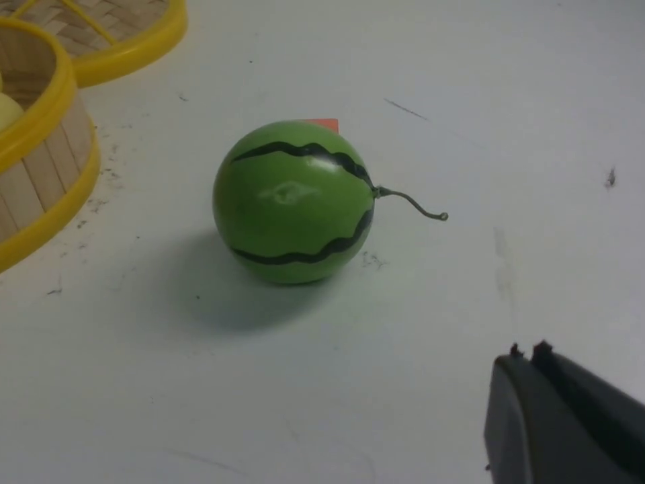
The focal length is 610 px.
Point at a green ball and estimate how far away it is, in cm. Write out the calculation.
Location: (292, 202)
Endpoints: (283, 121), (351, 260)
Size in pixels = √((351 - 283)² + (260 - 121)²) = 155 px
Real size ≈ 7.0 cm
Distance = focal length · real size / size in pixels = 610 · 7.0 / 155 = 27.5 cm
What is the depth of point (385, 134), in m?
0.401
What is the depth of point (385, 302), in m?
0.289
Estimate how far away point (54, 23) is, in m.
0.498
